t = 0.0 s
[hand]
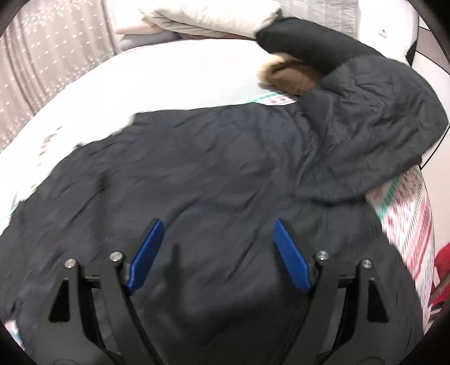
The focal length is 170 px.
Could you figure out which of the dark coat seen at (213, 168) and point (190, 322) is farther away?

dark coat seen at (213, 168)

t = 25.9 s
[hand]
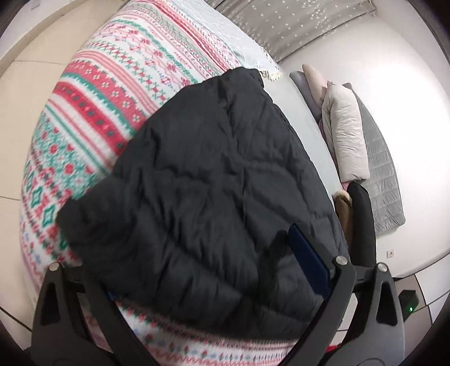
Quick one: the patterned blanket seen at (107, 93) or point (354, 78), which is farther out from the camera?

point (354, 78)

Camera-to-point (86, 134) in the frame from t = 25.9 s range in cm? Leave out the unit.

8.4

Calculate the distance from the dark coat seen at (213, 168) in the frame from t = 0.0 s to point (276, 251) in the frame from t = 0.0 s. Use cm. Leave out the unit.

11.6

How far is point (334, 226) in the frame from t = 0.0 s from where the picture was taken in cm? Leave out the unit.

15.3

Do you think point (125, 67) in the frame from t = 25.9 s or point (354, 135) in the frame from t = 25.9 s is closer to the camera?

point (125, 67) in the frame from t = 25.9 s

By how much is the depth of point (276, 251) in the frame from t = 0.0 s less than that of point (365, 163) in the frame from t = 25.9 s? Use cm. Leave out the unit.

94.1

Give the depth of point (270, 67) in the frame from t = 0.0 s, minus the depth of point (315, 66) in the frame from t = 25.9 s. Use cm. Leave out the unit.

-143.4

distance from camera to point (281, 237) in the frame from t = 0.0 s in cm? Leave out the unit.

10.8

